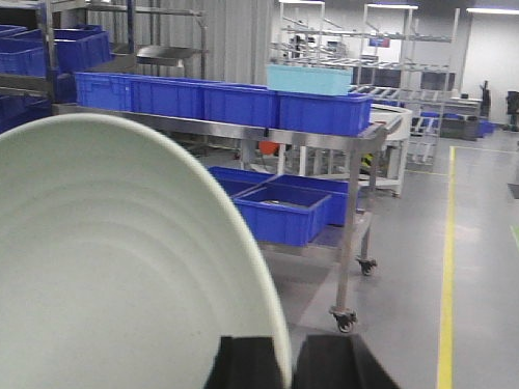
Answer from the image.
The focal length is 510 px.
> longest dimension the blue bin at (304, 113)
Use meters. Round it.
I'd say 0.3 m.
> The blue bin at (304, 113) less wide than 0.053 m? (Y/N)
N
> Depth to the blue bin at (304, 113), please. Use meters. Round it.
1.8 m, roughly.
